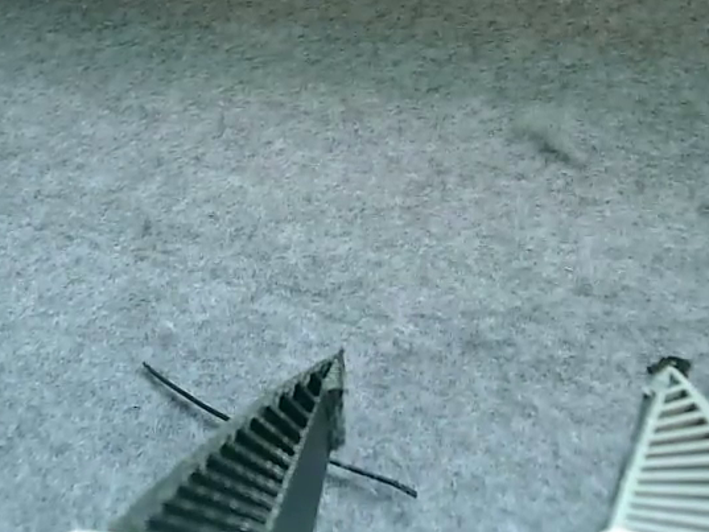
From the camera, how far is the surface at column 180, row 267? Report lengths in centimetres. The surface at column 180, row 267 sits about 24.8 centimetres away.
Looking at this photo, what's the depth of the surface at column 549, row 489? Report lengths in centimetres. The depth is 17.5 centimetres.
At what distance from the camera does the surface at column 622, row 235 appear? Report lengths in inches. 9.1 inches or so.
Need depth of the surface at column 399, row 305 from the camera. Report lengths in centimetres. 22.3 centimetres, roughly.
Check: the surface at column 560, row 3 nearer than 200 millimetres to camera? no
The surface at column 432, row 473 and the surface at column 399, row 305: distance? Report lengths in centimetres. Around 6.4 centimetres, point to point.
